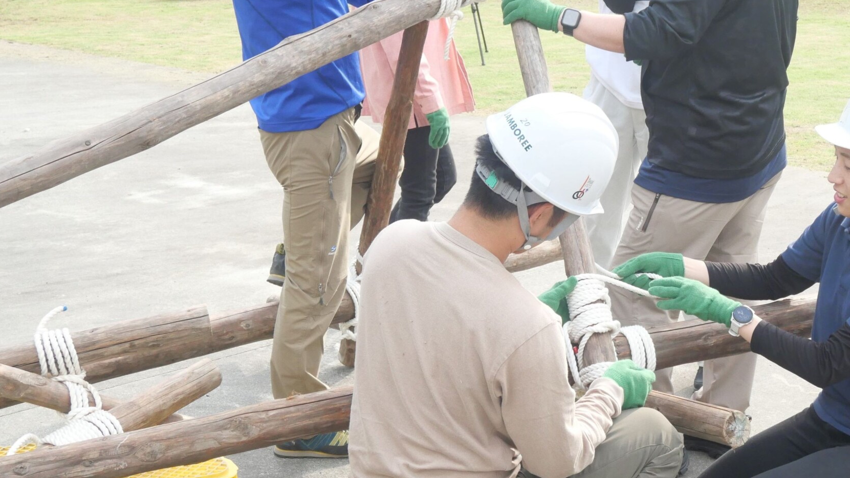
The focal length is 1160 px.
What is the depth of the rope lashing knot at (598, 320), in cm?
351.6
